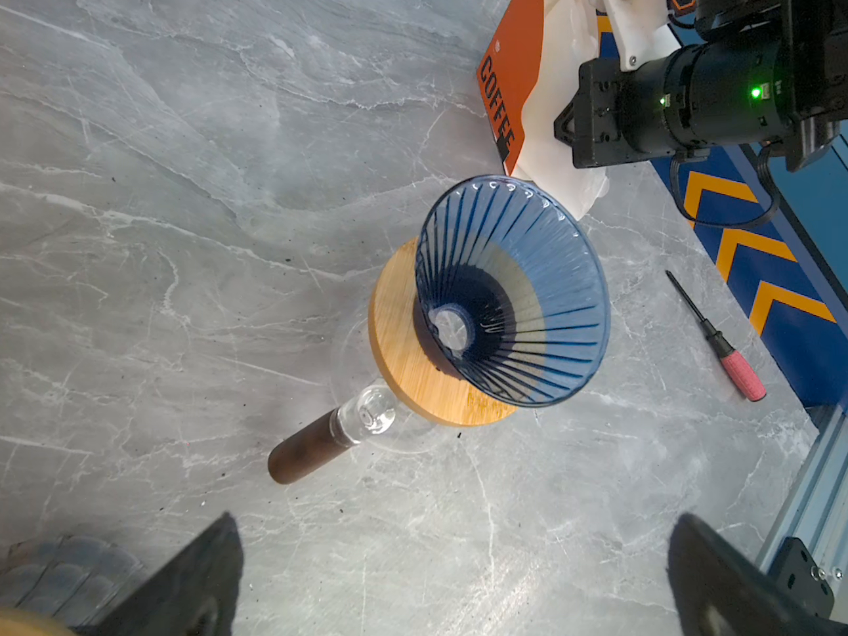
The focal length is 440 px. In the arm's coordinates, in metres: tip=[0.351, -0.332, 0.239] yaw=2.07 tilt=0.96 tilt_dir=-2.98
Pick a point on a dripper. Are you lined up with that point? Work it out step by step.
Dripper: pixel (516, 285)
Where the gripper would land if it went straight down: (302, 514)
Gap right in the picture ≈ 0.075 m
Gap up in the picture ≈ 0.104 m
Picture right, in the arm's axes = (cos(yaw), sin(yaw)) = (cos(2.07), sin(2.07)) = (-0.479, 0.878)
Picture up, in the arm's axes = (-sin(yaw), cos(yaw)) = (-0.878, -0.479)
Move = gap right × picture right + gap up × picture up = 0.075 × (-0.479, 0.878) + 0.104 × (-0.878, -0.479) = (-0.127, 0.016) m
Goal = tip + move = (0.351, -0.332) + (-0.127, 0.016) = (0.224, -0.316) m
Length of the move = √((-0.127)² + 0.016²) = 0.128 m
Lined up (within 0.02 m)? 0.128 ≥ 0.02, so no
